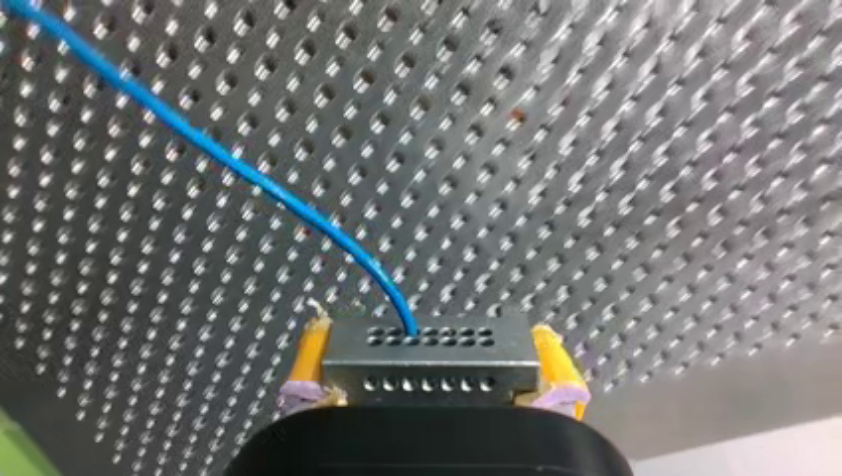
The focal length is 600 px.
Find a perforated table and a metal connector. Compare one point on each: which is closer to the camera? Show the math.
Perforated table: at (644, 149), depth ≈ 28.3 cm
Metal connector: at (431, 375), depth ≈ 11.4 cm
Comparison: 11.4 < 28.3
Closer to the camera: metal connector
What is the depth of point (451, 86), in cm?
27.2
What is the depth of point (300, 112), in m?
0.280
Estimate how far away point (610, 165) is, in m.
0.287
